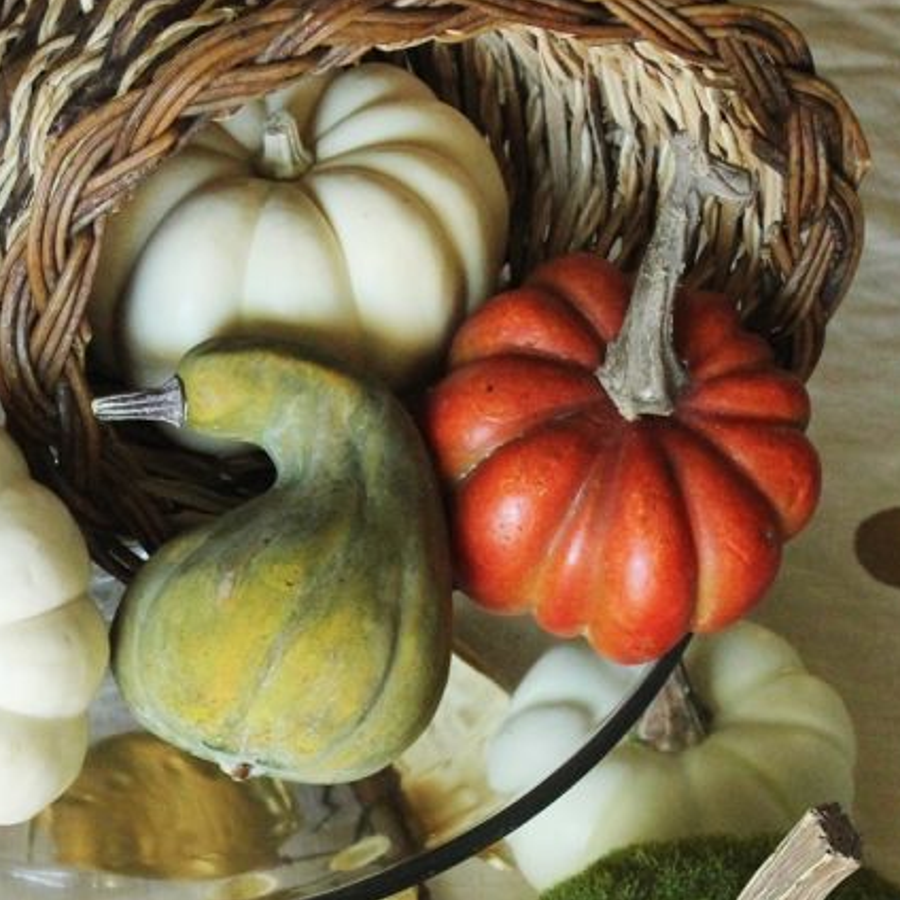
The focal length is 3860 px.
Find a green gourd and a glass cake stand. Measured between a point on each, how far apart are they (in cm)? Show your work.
Green gourd: at (293, 578), depth ≈ 87.0 cm
Glass cake stand: at (45, 869), depth ≈ 93.8 cm
Gap across the image ≈ 8.8 cm
Depth gap = 93.8 − 87.0 = 6.8 cm
Straight-line distance = √(gap across the image² + depth gap²) = √(8.8² + 6.8²) = 11.1 cm
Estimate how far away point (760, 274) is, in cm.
94.8
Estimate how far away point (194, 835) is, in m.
0.955
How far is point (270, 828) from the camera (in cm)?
96.1
